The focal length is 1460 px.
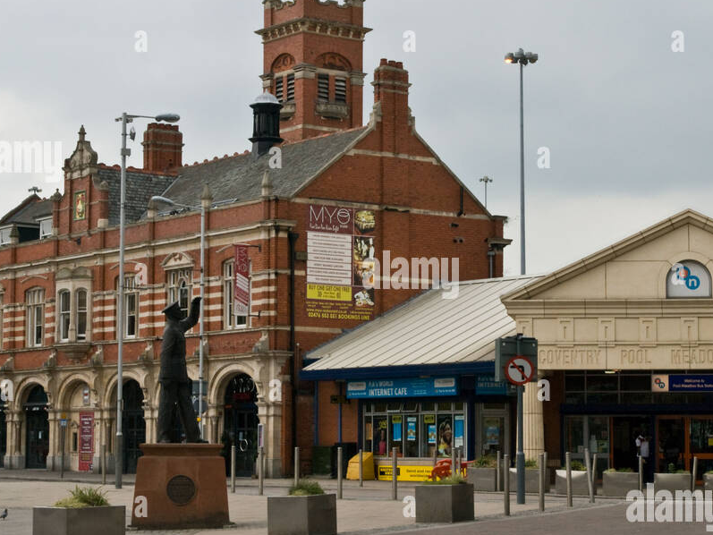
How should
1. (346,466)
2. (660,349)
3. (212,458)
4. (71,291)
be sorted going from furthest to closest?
(71,291) > (346,466) > (660,349) > (212,458)

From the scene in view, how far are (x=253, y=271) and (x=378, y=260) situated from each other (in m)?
5.20

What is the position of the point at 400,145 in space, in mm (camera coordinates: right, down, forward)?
(1727, -4797, 57451)

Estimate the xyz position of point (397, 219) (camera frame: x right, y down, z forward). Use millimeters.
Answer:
(1603, -1861, 56762)

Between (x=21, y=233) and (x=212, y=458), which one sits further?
(x=21, y=233)

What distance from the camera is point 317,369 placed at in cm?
5112

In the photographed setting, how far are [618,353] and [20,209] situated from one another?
1789 inches

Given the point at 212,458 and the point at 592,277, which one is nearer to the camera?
the point at 212,458

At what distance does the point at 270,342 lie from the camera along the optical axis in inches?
2089

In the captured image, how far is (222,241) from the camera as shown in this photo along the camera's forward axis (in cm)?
5601

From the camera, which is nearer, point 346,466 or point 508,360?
point 508,360

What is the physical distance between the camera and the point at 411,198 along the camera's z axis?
188 ft

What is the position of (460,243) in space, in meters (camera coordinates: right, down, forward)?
(4.20, -0.96, 58.89)

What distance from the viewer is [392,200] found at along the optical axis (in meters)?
56.8

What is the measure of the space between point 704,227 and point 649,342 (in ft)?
11.9

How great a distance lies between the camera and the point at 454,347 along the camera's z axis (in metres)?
47.3

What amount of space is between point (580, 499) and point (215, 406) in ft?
83.0

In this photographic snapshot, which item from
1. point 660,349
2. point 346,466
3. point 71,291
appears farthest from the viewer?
point 71,291

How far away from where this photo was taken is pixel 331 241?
5501cm

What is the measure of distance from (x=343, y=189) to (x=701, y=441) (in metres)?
18.3

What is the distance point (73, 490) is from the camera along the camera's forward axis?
20.1 meters

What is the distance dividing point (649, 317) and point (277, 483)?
1370 centimetres

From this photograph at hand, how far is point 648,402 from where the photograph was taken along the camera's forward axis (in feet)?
143
